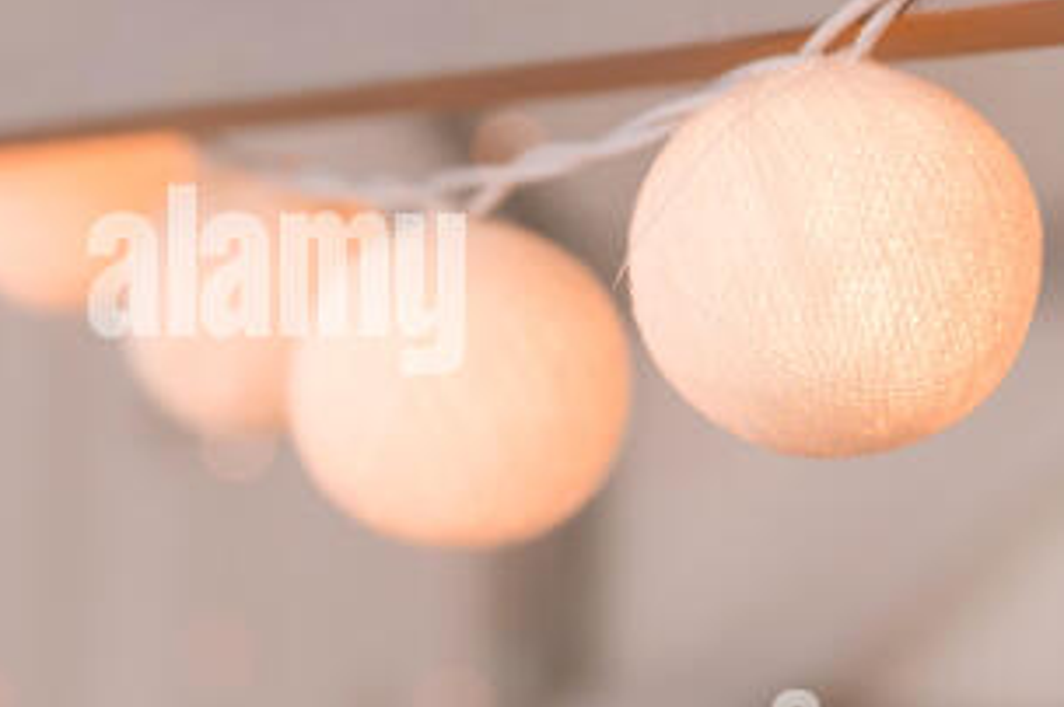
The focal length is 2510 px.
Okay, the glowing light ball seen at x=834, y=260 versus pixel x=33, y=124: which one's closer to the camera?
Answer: the glowing light ball seen at x=834, y=260
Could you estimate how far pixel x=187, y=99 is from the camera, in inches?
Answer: 19.5 inches
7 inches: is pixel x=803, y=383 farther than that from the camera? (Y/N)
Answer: Y
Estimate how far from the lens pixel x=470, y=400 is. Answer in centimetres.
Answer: 43.1 centimetres
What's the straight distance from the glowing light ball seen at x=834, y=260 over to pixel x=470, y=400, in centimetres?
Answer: 8.0 centimetres
